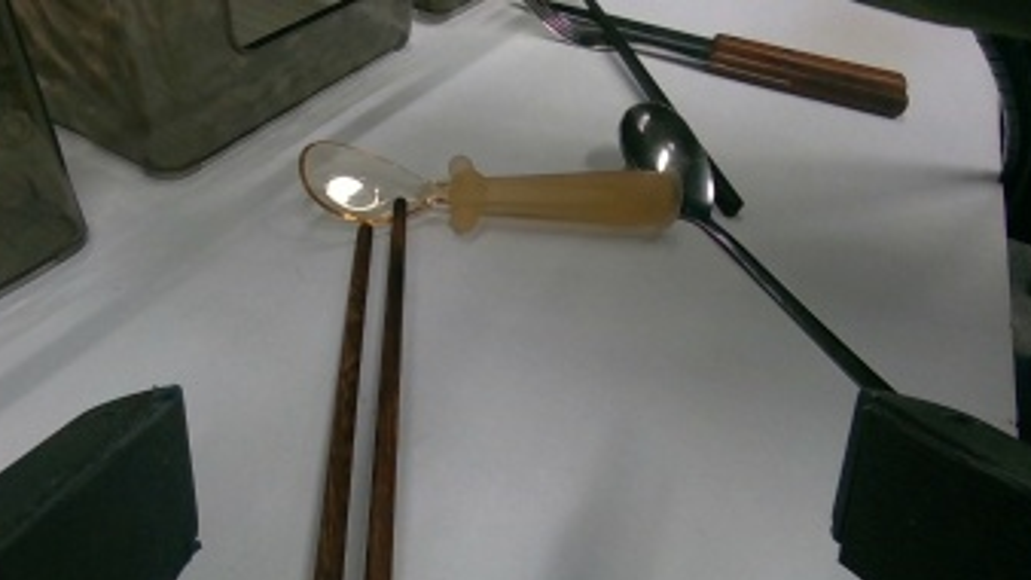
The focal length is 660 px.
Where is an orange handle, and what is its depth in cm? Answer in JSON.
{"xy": [861, 87], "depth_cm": 31.9}
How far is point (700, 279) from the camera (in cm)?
22.5
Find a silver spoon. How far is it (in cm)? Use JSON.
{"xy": [657, 141], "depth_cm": 24.4}
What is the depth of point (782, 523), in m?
0.167
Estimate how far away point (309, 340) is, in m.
0.185
